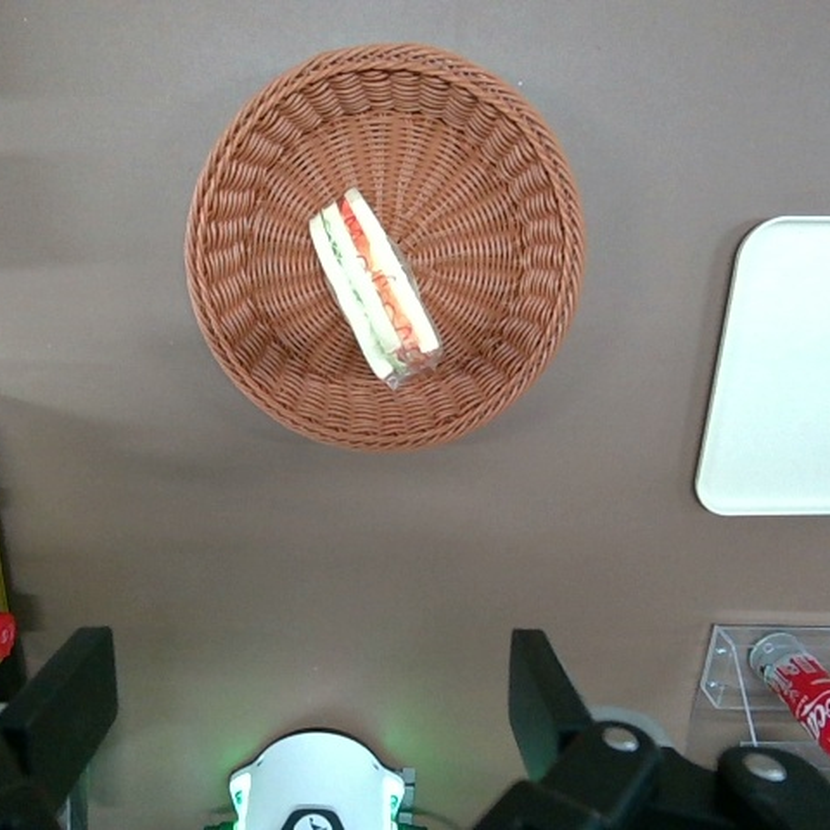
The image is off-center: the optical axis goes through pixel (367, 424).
What translation, in mm, carries the fingertip point onto the sandwich? Express it along the camera axes: x right, y down, z forward.
18, -146, 297
